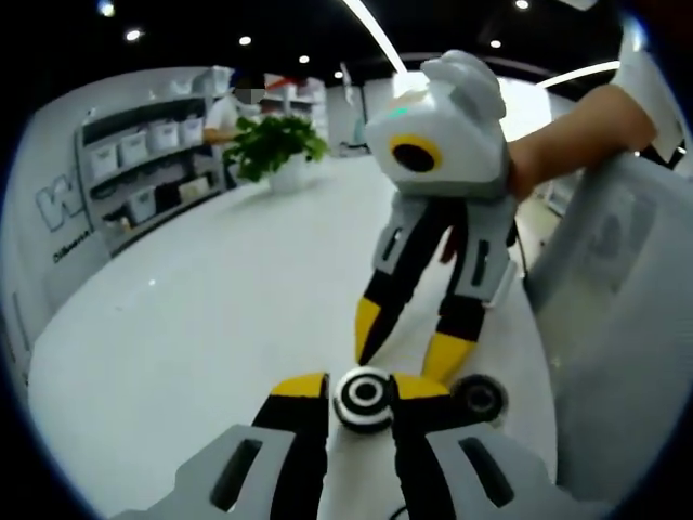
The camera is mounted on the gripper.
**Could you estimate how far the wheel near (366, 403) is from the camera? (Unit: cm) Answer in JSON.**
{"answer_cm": 11.5}

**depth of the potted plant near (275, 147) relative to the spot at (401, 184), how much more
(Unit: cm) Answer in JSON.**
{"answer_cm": 47.7}

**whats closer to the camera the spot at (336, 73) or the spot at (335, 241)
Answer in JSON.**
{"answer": "spot at (335, 241)"}

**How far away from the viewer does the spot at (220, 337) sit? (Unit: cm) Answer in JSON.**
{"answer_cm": 19.7}

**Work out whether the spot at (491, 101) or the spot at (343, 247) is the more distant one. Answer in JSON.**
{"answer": "spot at (343, 247)"}

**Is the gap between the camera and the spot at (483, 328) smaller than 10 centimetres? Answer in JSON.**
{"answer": false}

